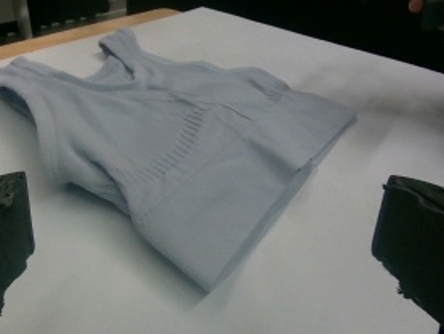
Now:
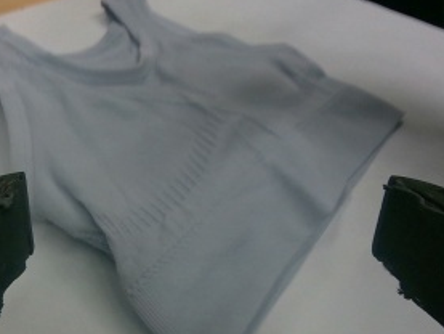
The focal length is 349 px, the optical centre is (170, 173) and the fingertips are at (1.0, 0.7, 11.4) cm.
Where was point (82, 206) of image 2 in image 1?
[97, 165]
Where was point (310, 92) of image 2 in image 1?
[278, 99]
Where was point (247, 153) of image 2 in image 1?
[228, 131]
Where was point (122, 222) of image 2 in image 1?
[131, 175]
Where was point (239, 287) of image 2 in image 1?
[229, 222]
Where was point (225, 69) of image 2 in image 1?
[205, 84]
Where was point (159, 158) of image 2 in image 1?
[156, 138]
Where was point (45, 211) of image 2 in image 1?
[68, 171]
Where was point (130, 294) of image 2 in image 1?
[141, 225]
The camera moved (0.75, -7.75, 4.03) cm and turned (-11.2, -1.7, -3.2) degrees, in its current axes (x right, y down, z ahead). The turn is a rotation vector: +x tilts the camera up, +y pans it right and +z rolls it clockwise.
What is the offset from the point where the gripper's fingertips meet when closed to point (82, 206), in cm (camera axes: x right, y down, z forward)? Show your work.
Match in image 1: (97, 165)
Lens distortion: small
Without the rotation = (97, 165) rotated by (11.2, 1.7, 3.2) degrees = (109, 92)
Disparity in y = 92 - 206 = -114 px
Pixels from centre = 92 - 173 = -81 px
Depth = (focal length · move down - pixels from centre · move ahead) / disparity = (349 · (-7.75) - (-81) · 4.03) / (-114) = (-2704.75 - (-326.43)) / (-114) = -2378.32 / (-114) = 20.9 cm
Right of the camera = (x - centre x) · depth / focal length = (82 - 170) · 20.9 / 349 = -5.3 cm
Down from the camera = (y - centre y) · depth / focal length = (206 - 173) · 20.9 / 349 = 2.0 cm
From the fingertips = (right, down, depth) - fingertips = (-5.3, 2.0, 20.9) - (1.0, 0.7, 11.4) = (-6.3, 1.3, 9.5) cm
Between the fingers? no
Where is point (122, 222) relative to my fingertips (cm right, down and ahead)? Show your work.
Match in image 1: (131, 175)
Lens distortion: small
Without the rotation = (131, 175) rotated by (11.2, 1.7, 3.2) degrees = (143, 104)
Disparity in y = 104 - 222 = -118 px
Pixels from centre = 104 - 173 = -69 px
Depth = (focal length · move down - pixels from centre · move ahead) / disparity = (349 · (-7.75) - (-69) · 4.03) / (-118) = (-2704.75 - (-278.07)) / (-118) = -2426.68 / (-118) = 20.6 cm
Right of the camera = (x - centre x) · depth / focal length = (122 - 170) · 20.6 / 349 = -2.8 cm
Down from the camera = (y - centre y) · depth / focal length = (222 - 173) · 20.6 / 349 = 2.9 cm
From the fingertips = (right, down, depth) - fingertips = (-2.8, 2.9, 20.6) - (1.0, 0.7, 11.4) = (-3.8, 2.2, 9.2) cm
Between the fingers? no
